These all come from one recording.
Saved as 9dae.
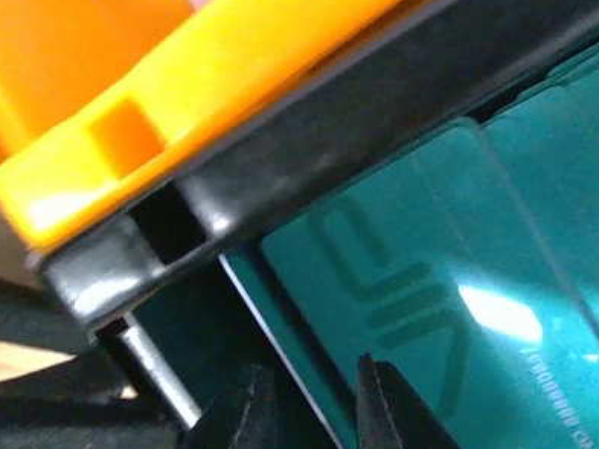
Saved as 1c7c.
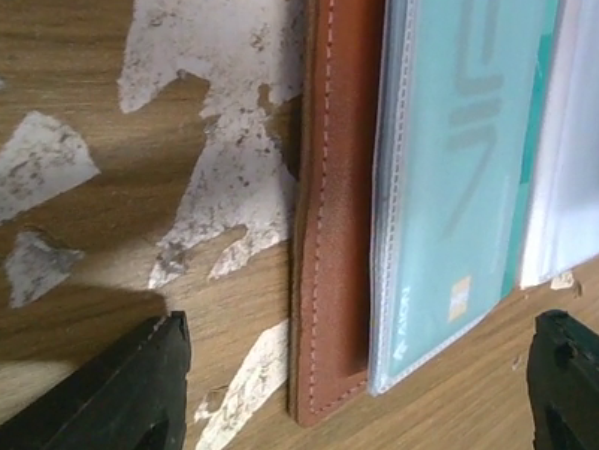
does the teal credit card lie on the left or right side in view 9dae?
Right
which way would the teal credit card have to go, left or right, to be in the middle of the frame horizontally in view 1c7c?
Left
